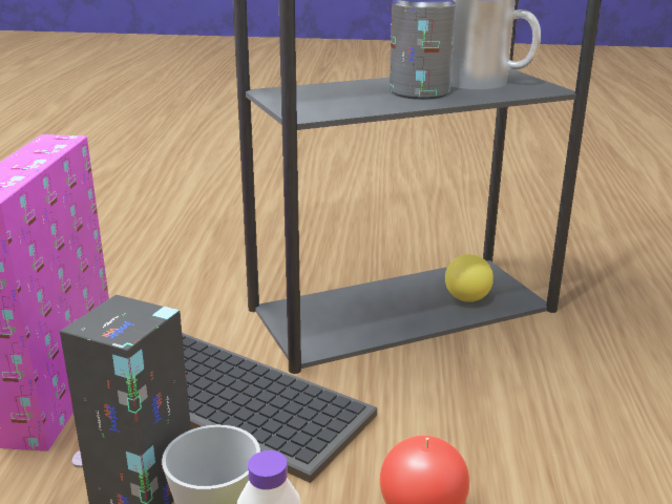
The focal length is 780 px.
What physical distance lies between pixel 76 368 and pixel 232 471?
176 millimetres

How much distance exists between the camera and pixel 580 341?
3.328 ft

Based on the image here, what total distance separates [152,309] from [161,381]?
64mm

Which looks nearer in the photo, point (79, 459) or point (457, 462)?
point (457, 462)

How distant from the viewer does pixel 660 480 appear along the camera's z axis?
777 millimetres

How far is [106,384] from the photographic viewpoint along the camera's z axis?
670 millimetres

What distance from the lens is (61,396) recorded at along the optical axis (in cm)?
84.5

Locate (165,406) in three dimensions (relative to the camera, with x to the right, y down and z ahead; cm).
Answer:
(-15.3, 13.9, 70.8)

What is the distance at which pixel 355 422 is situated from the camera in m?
0.840

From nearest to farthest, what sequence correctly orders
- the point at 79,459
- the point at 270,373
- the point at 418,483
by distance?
the point at 418,483 < the point at 79,459 < the point at 270,373

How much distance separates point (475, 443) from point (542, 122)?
129.8cm

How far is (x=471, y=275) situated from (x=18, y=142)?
117.9 cm

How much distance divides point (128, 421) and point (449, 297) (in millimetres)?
555

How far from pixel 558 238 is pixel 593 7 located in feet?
0.977

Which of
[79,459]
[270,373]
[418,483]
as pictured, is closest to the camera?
[418,483]

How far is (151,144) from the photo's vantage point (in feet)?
5.794

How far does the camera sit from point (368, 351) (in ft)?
3.241

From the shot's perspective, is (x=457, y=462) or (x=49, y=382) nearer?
(x=457, y=462)

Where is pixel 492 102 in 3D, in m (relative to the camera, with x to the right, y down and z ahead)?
(0.184, -0.176, 0.915)

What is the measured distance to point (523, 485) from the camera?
771 mm

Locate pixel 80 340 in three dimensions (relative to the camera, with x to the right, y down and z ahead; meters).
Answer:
(-0.214, 0.074, 0.662)

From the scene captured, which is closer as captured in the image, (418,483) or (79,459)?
(418,483)

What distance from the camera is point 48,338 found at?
809mm
